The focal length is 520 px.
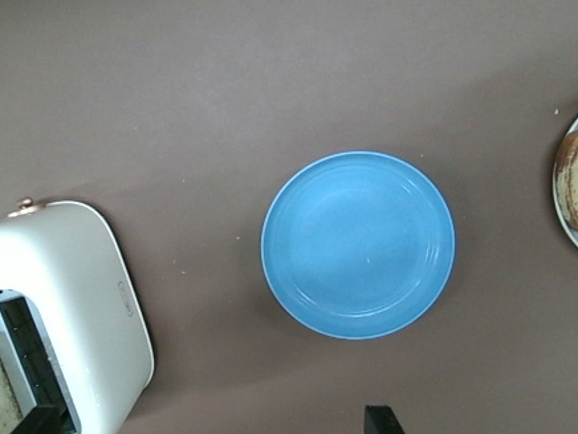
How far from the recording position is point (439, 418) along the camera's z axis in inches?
23.43

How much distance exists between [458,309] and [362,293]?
0.11 meters

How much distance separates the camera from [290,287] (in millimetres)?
557

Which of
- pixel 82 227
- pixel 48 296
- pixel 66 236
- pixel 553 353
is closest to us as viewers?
pixel 48 296

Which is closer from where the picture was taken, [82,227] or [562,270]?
[82,227]

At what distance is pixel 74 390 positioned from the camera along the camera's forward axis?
1.360 ft

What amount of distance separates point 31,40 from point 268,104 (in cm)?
26.2

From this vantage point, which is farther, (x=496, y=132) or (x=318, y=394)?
(x=318, y=394)

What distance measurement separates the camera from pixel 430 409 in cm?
59.3

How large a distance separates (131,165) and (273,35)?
0.665 ft

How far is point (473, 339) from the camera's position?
58.1 centimetres

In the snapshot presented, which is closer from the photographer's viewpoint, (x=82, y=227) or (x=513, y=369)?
(x=82, y=227)

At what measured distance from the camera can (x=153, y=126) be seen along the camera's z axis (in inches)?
21.28

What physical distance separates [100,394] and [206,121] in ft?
0.94

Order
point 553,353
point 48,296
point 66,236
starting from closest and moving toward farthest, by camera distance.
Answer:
point 48,296
point 66,236
point 553,353

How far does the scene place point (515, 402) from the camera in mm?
593

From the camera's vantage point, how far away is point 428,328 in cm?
57.9

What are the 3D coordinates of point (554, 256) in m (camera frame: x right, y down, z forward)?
(0.281, 0.042, 0.568)

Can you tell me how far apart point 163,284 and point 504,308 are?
37.5cm

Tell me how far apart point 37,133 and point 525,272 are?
1.801ft

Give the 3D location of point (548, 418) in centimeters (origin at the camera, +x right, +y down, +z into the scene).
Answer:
(29.0, 22.6, 59.6)

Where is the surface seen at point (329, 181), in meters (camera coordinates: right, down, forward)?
(0.041, -0.037, 0.542)

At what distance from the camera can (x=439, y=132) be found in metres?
0.55
